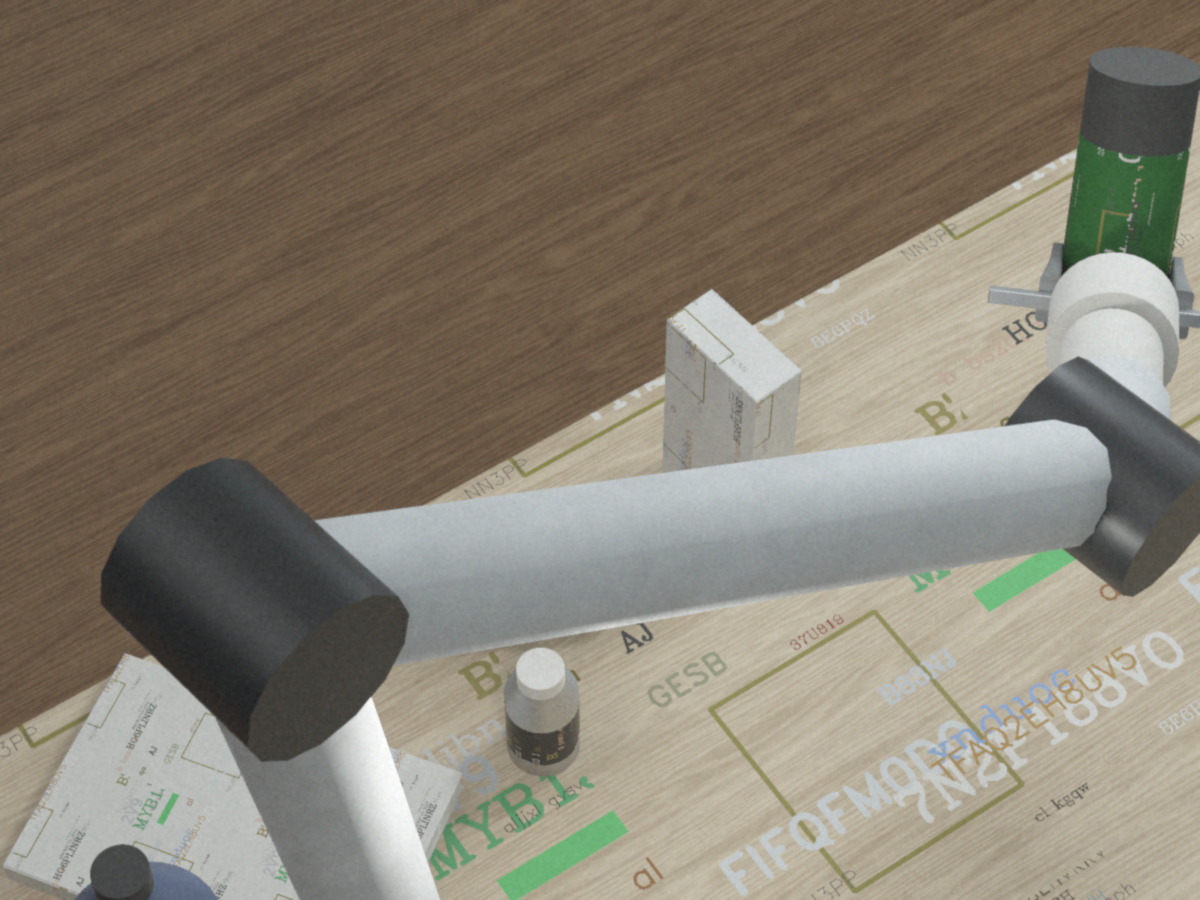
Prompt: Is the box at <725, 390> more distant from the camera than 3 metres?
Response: no

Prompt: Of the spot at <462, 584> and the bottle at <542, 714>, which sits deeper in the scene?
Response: The bottle at <542, 714> is deeper.

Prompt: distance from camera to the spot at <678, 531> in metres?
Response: Approximately 1.08 metres.

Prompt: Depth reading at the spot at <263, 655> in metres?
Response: 0.95 metres, roughly.

